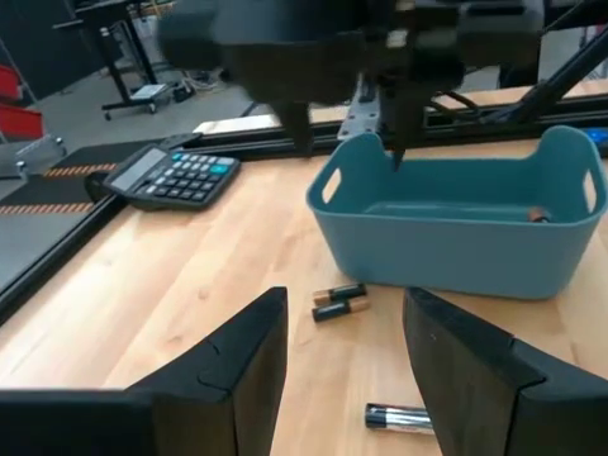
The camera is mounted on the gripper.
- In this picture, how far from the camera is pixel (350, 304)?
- I'd estimate 32.0 centimetres.
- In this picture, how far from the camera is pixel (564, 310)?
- I'd estimate 27.4 centimetres.
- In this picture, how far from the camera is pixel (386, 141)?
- I'd estimate 51.0 centimetres.
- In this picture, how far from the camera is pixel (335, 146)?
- I'd estimate 54.9 centimetres.
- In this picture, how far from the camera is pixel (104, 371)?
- I'd estimate 32.6 centimetres.
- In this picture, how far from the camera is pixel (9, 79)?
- I'd estimate 347.4 centimetres.
